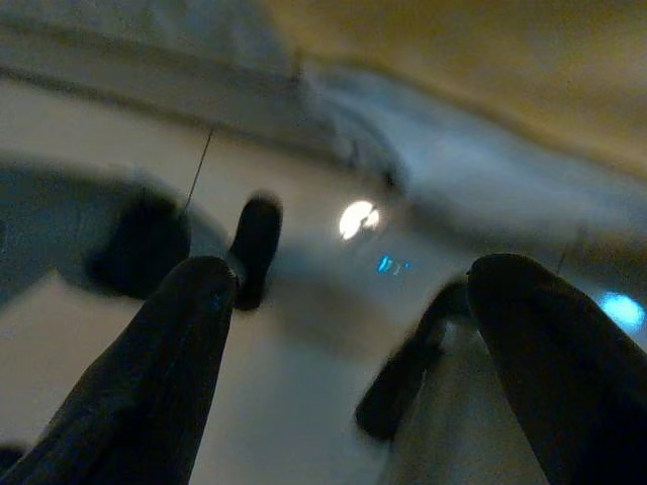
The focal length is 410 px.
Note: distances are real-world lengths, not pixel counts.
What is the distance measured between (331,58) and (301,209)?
0.46 m

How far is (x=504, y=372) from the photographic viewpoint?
0.08m

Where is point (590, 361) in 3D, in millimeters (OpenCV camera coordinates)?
(43, 19, 65)

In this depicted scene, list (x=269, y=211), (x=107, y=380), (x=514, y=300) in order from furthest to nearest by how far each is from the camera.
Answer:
(x=269, y=211) > (x=514, y=300) > (x=107, y=380)

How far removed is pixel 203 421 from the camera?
0.269ft

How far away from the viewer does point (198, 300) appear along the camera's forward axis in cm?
8.0

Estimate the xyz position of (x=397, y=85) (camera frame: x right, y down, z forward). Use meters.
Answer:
(0.040, -0.082, 0.217)

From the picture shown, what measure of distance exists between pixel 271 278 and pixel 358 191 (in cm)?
19.6

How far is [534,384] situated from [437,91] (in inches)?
6.57

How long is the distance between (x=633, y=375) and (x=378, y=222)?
57.3cm

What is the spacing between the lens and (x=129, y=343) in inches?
2.61

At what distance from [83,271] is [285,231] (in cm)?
37.6

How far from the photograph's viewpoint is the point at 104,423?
0.179ft

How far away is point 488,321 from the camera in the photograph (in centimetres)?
8.9

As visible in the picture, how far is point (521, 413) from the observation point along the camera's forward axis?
80 millimetres

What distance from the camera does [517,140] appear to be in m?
0.23

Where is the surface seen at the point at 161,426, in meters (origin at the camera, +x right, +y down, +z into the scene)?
(-0.024, 0.028, 0.061)

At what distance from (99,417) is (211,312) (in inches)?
1.19

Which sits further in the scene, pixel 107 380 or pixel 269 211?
pixel 269 211

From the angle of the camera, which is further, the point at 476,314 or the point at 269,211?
the point at 269,211

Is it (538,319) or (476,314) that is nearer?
(538,319)

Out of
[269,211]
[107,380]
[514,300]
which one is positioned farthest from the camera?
[269,211]

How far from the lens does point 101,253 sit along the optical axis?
306 mm
